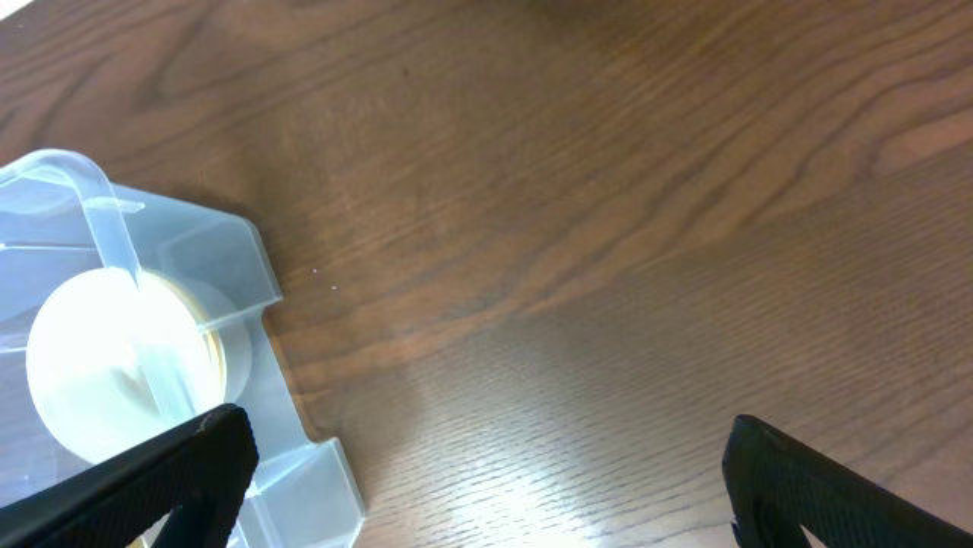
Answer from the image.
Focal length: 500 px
Q1. Is the fingertip distance to the container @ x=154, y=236 shorter than 14 cm? (yes/no)
A1. no

